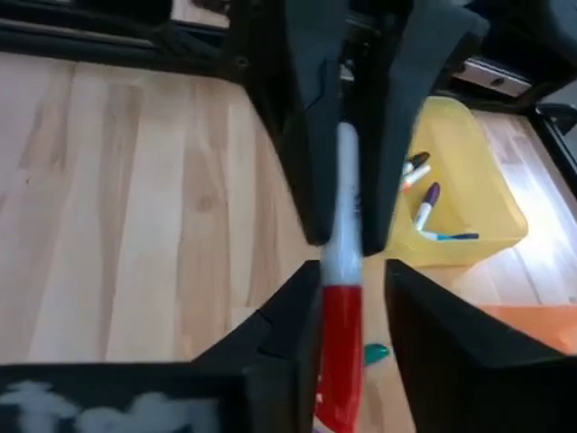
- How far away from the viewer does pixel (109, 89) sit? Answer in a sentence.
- The camera is 42.1 centimeters from pixel (109, 89).
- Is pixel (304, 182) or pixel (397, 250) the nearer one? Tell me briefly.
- Closer: pixel (304, 182)
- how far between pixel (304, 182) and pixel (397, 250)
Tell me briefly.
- Estimated: 26.8 centimeters.
